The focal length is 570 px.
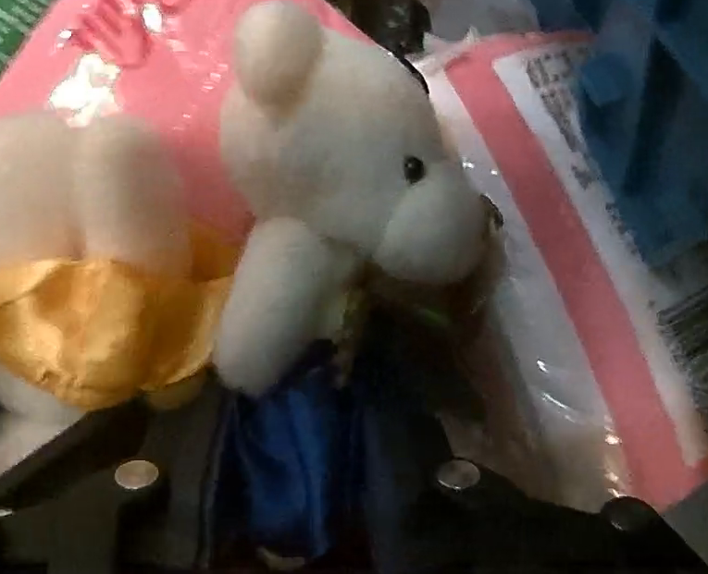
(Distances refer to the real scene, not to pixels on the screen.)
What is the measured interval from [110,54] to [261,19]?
0.137 ft

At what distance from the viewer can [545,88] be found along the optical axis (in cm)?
10.7

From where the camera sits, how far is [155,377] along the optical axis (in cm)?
9.4

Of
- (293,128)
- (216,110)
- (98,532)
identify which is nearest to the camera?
(98,532)

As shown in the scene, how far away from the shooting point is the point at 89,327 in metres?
0.088

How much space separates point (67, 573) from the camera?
5.1 centimetres

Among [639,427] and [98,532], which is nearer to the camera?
[98,532]

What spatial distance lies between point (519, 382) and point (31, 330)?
0.284 ft

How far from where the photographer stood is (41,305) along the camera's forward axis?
90 mm

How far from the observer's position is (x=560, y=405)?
9.5 cm

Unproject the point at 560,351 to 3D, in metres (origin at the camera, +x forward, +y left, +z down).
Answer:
(0.096, -0.036, 0.012)

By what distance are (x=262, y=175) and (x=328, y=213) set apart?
0.013 metres

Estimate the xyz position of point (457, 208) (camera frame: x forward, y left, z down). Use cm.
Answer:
(9.1, -1.7, -1.2)

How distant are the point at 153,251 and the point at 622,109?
0.086 metres

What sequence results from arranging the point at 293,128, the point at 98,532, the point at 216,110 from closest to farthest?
the point at 98,532 < the point at 293,128 < the point at 216,110

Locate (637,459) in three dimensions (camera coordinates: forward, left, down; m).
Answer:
(0.089, -0.050, 0.031)

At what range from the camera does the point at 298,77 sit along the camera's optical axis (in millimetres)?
85

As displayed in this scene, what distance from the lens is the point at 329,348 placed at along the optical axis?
101 millimetres

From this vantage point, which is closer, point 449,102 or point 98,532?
point 98,532

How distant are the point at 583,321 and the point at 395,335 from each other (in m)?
0.036

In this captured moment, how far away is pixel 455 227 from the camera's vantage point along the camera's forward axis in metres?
0.091

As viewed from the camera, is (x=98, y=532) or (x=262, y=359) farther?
(x=262, y=359)

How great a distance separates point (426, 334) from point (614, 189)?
0.046 m
